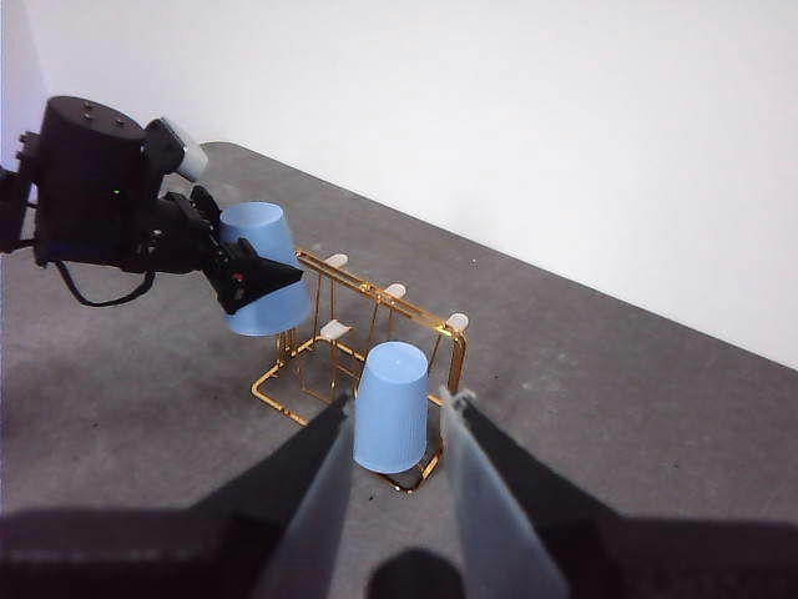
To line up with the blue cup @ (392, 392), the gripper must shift left.
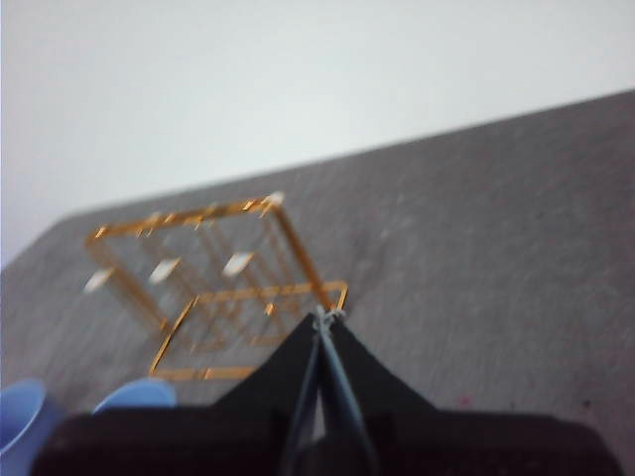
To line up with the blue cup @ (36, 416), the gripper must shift left.
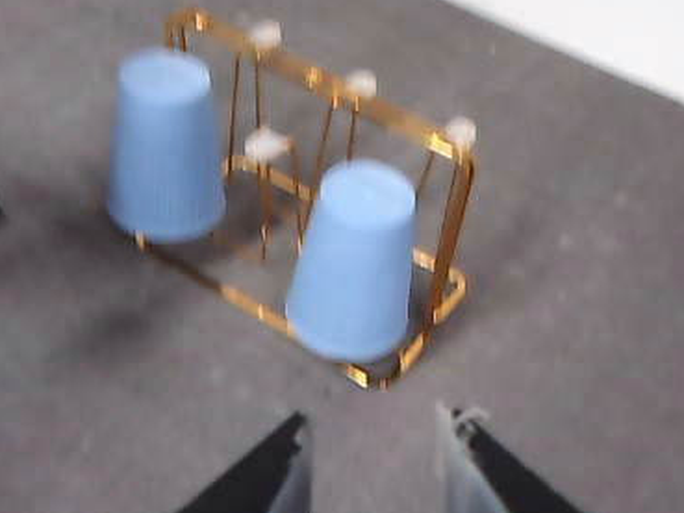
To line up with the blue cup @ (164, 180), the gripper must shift left.
